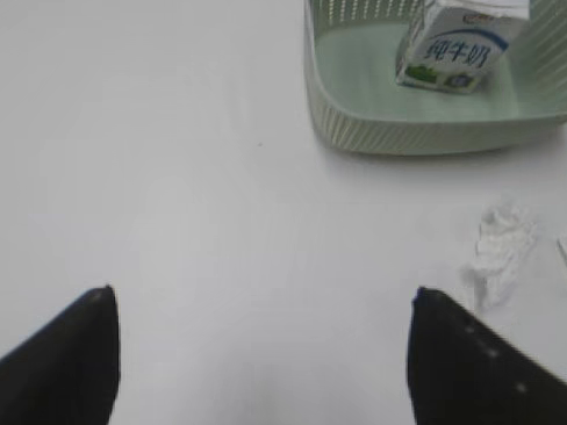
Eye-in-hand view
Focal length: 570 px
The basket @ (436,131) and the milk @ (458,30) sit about 0.079 m from each other.
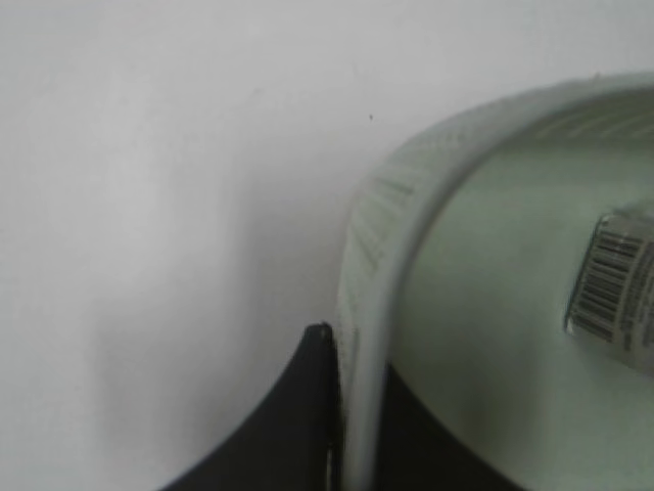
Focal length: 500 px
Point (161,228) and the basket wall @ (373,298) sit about 0.079 m from each other.
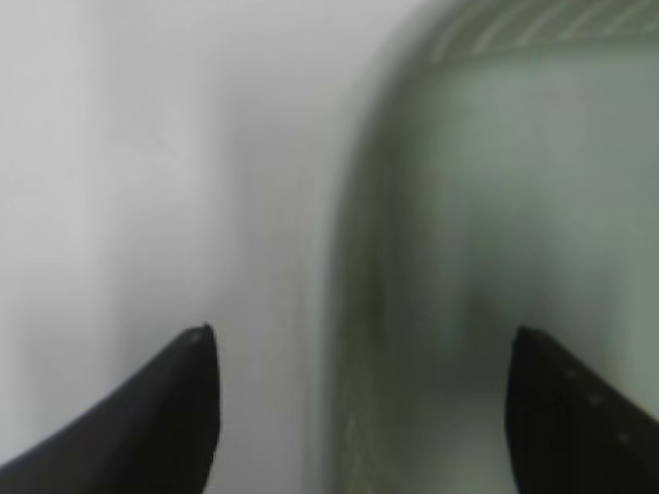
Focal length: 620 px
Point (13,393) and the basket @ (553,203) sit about 0.141 m from each other.
